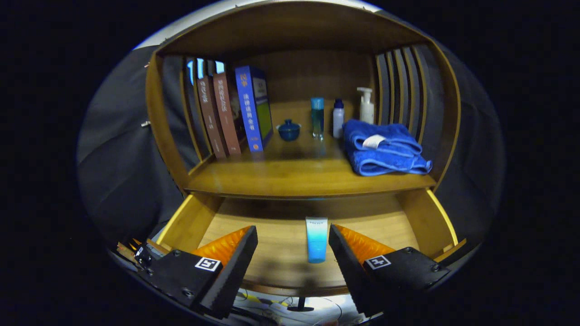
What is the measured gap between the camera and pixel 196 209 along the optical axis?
260mm

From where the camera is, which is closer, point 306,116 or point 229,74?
point 229,74

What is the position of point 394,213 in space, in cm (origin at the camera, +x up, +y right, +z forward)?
(-12.3, 24.6, 28.2)

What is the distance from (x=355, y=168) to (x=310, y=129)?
34.5 cm

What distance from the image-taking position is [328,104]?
19.00 inches

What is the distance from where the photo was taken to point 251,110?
1.138 feet

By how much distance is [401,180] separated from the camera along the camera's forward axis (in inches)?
8.91

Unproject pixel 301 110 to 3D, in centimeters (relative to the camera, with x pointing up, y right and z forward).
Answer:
(24.7, 3.0, 50.4)

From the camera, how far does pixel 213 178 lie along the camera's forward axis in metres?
0.286

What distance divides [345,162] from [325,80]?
364 millimetres

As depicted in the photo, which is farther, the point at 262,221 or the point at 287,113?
the point at 287,113

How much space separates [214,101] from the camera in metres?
0.312

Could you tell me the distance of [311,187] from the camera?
0.244m

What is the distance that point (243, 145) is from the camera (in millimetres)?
408

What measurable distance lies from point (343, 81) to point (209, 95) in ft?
1.446

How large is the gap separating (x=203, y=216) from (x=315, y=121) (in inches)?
17.26

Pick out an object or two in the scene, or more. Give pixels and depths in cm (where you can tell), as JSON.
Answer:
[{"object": "pale blue tube", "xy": [316, 239]}, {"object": "white bottle", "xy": [338, 117], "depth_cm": 42.6}, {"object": "small blue lidded cup", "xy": [288, 130], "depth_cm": 43.2}, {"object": "wooden drawer", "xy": [190, 222], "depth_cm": 23.1}, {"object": "folded blue towel", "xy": [383, 147], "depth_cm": 24.6}, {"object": "pump bottle", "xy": [366, 106], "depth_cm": 39.0}]

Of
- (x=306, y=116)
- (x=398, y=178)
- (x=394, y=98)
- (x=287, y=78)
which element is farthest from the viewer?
(x=306, y=116)
